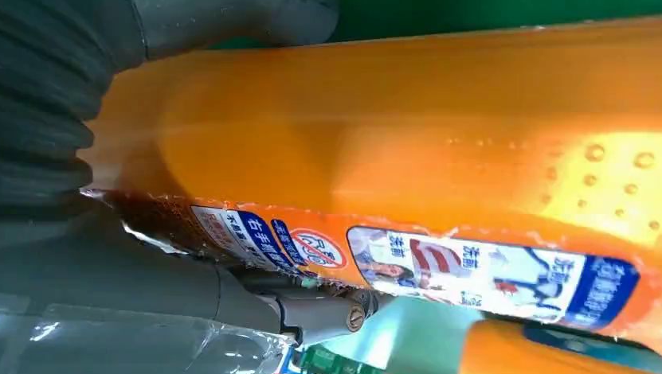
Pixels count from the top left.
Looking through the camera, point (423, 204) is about 0.067 m away.
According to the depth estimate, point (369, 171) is 0.071 m from the camera.
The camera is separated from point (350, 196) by 0.073 m.
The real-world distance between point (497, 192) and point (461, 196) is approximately 0.006 m.
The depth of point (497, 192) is 0.061 m.
